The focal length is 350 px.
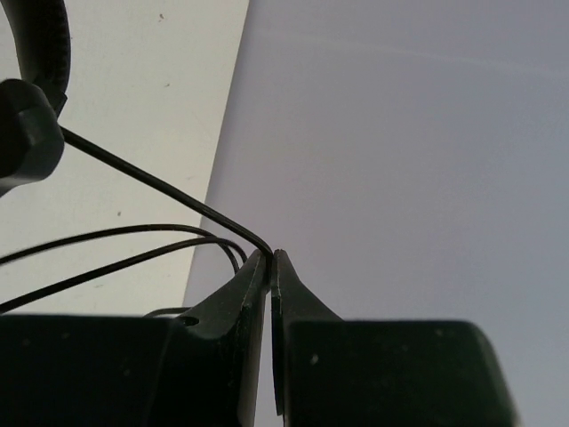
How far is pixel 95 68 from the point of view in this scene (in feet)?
1.35

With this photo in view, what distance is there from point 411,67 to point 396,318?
16.69 inches

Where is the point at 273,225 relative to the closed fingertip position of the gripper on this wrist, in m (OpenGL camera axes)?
(-0.016, 0.004, -0.523)

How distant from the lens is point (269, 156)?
0.67 metres

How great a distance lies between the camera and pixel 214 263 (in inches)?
28.38

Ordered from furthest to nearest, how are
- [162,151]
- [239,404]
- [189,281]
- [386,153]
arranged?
[189,281], [386,153], [162,151], [239,404]

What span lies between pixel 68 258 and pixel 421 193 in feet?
1.75

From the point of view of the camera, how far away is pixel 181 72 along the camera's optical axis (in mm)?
543

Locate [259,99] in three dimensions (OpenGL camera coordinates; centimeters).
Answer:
(-4.9, 22.9, -66.6)

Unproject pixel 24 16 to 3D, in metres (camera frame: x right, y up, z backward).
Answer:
(-0.087, 0.067, -0.115)

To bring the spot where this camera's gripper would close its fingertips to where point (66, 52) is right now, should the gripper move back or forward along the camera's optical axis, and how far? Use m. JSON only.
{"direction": "back", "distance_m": 0.028}

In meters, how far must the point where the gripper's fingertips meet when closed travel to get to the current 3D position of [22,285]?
0.40

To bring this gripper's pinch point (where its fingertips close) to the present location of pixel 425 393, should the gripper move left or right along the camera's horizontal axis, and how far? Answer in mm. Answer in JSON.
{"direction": "right", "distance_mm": 19}

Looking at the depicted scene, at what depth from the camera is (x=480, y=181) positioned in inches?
21.37

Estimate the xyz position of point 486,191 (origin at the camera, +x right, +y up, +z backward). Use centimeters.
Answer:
(31.6, 4.2, -54.0)

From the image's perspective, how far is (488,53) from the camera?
52.7 cm

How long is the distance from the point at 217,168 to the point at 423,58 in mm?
421

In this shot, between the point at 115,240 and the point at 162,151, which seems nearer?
the point at 115,240

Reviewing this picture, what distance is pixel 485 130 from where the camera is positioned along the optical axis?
1.758ft

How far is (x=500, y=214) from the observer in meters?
0.54

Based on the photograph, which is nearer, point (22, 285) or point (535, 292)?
point (22, 285)

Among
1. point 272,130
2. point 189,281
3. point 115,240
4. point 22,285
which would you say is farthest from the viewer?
point 189,281

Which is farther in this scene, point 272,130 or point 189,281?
point 189,281

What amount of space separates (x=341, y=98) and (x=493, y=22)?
0.25 m

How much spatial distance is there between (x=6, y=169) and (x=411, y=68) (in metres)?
0.61

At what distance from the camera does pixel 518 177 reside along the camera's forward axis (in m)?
0.52

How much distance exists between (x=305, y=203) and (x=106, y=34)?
39.4cm
